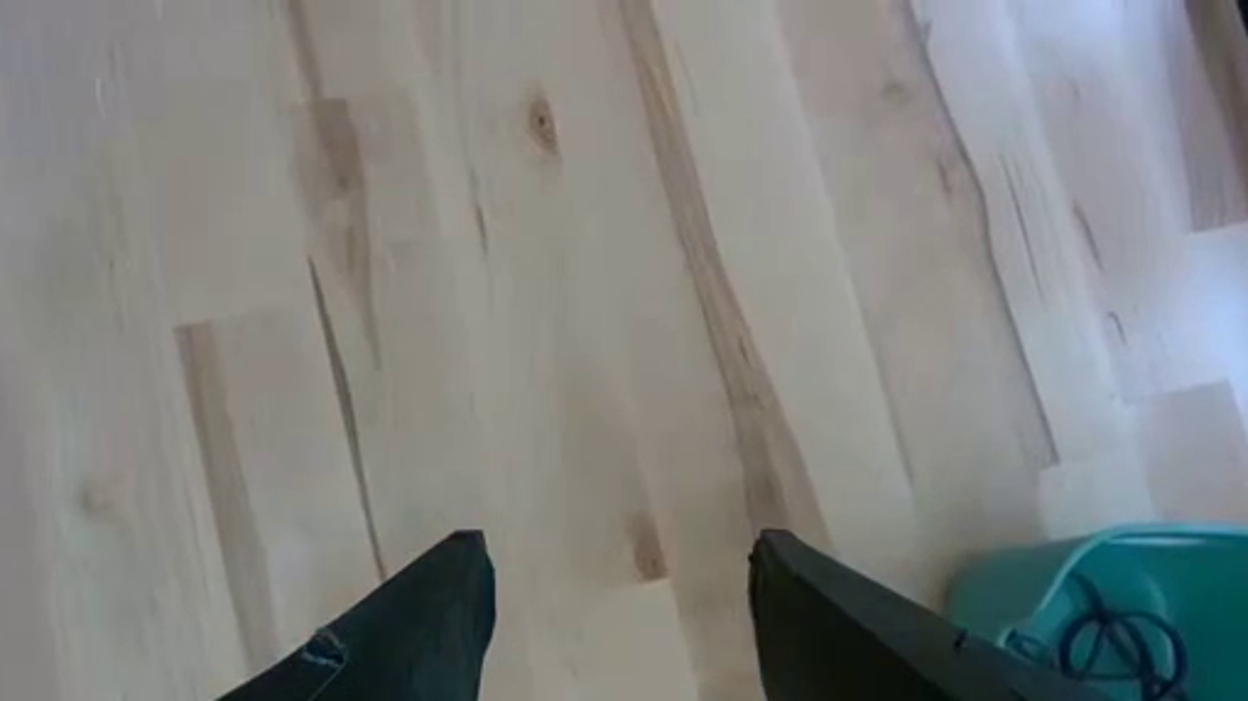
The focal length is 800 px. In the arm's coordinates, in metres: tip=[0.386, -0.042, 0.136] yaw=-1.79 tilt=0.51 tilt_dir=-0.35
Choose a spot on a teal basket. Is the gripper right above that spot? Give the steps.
Teal basket: at (1244, 587)
Spot straight below the gripper: (557, 562)
Error right in the image ≈ 0.209 m
Error up in the image ≈ -0.008 m
Image right, in the arm's axes = (cos(yaw), sin(yaw)) = (cos(-1.79), sin(-1.79)) = (-0.217, -0.976)
Image up, in the arm's axes = (-sin(yaw), cos(yaw)) = (0.976, -0.217)
Move = error right × image right + error up × image up = 0.209 × (-0.217, -0.976) + (-0.008) × (0.976, -0.217) = (-0.053, -0.202) m
New position = tip + move = (0.386, -0.042) + (-0.053, -0.202) = (0.333, -0.244) m
Distance to move = √((-0.053)² + (-0.202)²) = 0.209 m
Lined up (within 0.02 m)? 0.209 ≥ 0.02, so no
